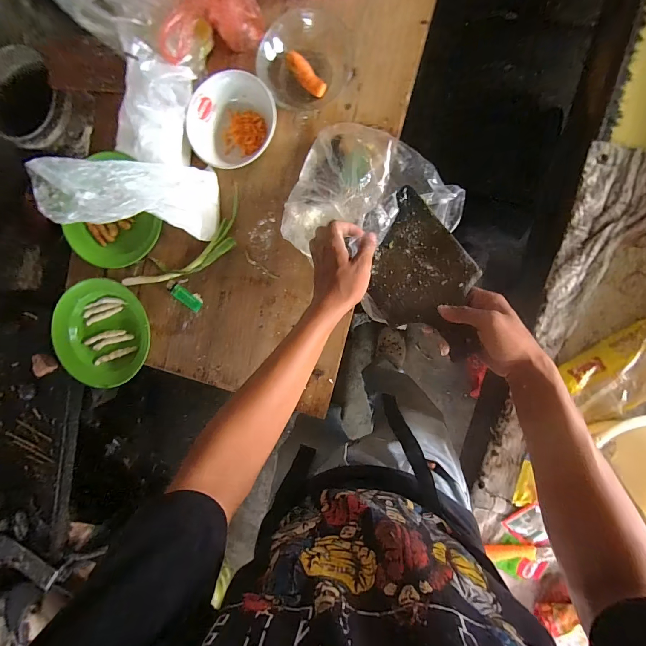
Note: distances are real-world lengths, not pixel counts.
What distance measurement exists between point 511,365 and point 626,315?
354mm

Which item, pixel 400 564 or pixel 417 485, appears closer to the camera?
pixel 400 564

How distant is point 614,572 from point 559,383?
18.1 centimetres

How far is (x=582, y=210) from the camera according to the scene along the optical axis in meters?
0.56

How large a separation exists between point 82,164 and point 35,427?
3.201 ft

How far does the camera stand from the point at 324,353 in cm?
63.5

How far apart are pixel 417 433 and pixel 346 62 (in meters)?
0.66

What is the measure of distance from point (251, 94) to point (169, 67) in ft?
0.42

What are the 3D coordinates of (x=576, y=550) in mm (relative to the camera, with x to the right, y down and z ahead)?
(263, 236, 349)

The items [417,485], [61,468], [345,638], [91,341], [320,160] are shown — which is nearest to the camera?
[345,638]

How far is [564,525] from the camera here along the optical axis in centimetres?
36.2

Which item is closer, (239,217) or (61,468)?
(239,217)

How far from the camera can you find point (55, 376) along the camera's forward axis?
1.07 metres

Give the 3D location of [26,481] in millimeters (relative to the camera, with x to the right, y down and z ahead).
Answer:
(-954, 510, 1080)

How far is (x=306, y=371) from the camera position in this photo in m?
0.42

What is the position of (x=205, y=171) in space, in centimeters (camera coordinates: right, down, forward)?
(-21.6, -27.9, 61.9)

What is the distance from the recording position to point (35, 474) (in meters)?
1.07

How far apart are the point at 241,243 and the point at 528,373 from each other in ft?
1.66

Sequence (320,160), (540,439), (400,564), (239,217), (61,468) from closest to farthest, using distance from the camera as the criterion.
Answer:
(400,564), (540,439), (320,160), (239,217), (61,468)

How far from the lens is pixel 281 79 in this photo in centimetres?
59.2

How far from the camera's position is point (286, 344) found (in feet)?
1.38

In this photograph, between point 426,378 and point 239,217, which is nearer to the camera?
point 239,217

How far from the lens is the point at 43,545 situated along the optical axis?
1113 millimetres
